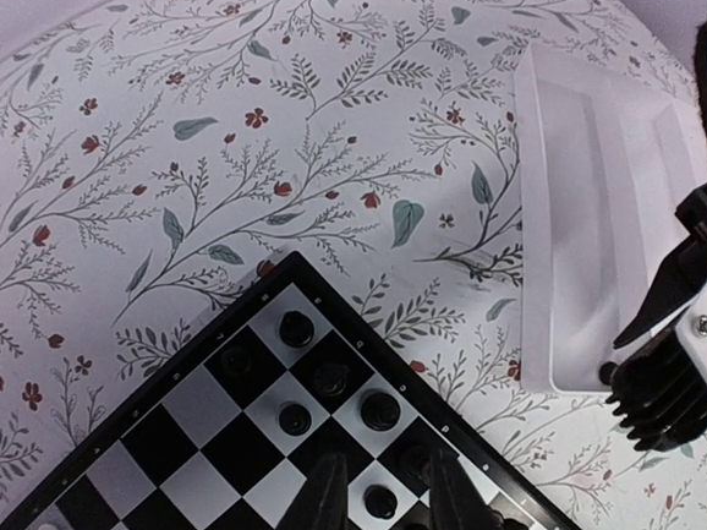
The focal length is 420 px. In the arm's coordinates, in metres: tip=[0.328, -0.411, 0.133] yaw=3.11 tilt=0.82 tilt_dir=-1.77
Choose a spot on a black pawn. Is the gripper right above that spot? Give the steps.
Black pawn: pixel (379, 406)
Where the gripper would land: (351, 440)
Offset right in the image ≈ 0.014 m
Offset up in the image ≈ 0.017 m
Image right, in the arm's axes = (cos(yaw), sin(yaw)) = (cos(3.11), sin(3.11)) = (-1.000, 0.032)
Image up, in the arm's axes = (-sin(yaw), cos(yaw)) = (-0.032, -1.000)
Move = offset right × image right + offset up × image up = 0.014 × (-1.000, 0.032) + 0.017 × (-0.032, -1.000) = (-0.015, -0.017) m
Target = tip + move = (0.328, -0.411) + (-0.015, -0.017) = (0.313, -0.428) m
Distance to move = √((-0.015)² + (-0.017)²) = 0.023 m
Lined up (within 0.02 m)? 0.023 ≥ 0.02, so no
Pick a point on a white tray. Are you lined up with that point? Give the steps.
White tray: pixel (613, 148)
Where the gripper would land: (351, 440)
Offset right in the image ≈ 0.215 m
Offset up in the image ≈ 0.213 m
Image right, in the arm's axes = (cos(yaw), sin(yaw)) = (cos(3.11), sin(3.11)) = (-1.000, 0.032)
Image up, in the arm's axes = (-sin(yaw), cos(yaw)) = (-0.032, -1.000)
Move = offset right × image right + offset up × image up = 0.215 × (-1.000, 0.032) + 0.213 × (-0.032, -1.000) = (-0.222, -0.206) m
Target = tip + move = (0.328, -0.411) + (-0.222, -0.206) = (0.106, -0.617) m
Distance to move = √((-0.222)² + (-0.206)²) = 0.303 m
Lined up (within 0.02 m)? 0.303 ≥ 0.02, so no
